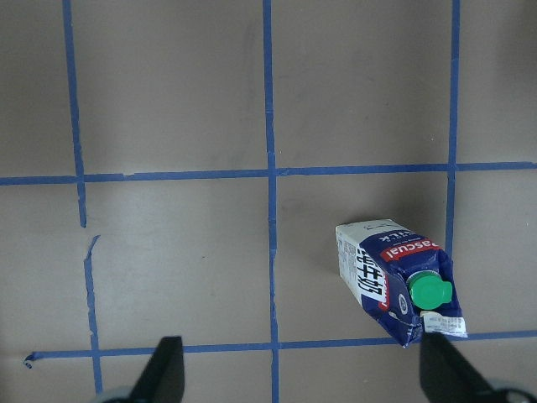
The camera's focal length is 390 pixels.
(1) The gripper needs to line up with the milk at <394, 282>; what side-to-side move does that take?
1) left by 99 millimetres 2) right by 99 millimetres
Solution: 2
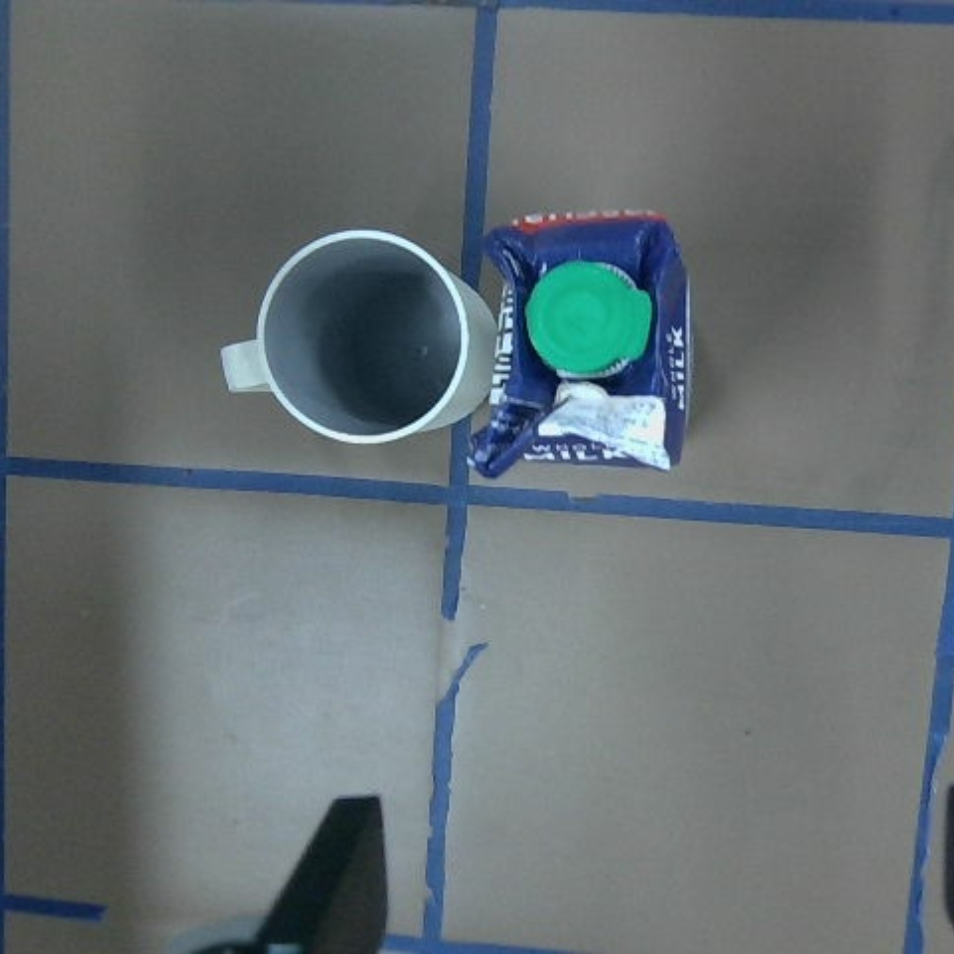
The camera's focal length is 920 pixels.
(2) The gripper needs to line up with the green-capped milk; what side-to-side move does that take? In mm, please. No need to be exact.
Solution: Left by 13 millimetres.
